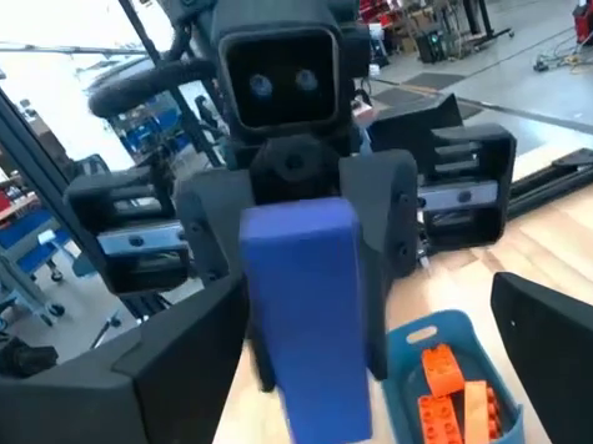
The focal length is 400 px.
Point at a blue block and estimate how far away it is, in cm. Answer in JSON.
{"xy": [298, 236], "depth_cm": 8.9}
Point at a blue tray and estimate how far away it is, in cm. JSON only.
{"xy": [405, 384], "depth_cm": 42.3}
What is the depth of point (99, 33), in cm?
410.9
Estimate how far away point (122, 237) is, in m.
0.170
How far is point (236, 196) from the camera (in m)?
0.138
